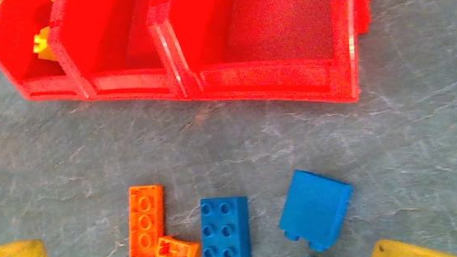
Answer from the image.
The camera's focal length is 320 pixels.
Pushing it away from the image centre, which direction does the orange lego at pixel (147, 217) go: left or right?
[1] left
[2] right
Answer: [1]
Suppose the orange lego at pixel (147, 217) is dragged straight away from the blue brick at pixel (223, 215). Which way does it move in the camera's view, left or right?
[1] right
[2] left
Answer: [2]
